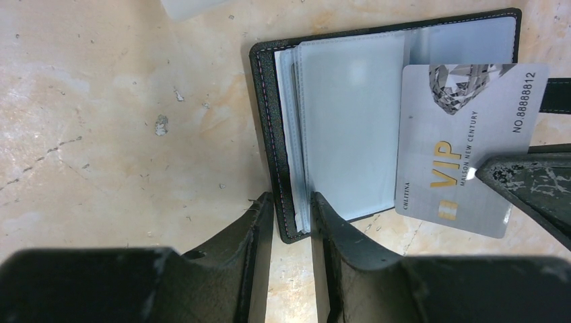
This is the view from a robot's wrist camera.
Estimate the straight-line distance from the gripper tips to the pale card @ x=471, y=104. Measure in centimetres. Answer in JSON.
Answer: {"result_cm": 9.5}
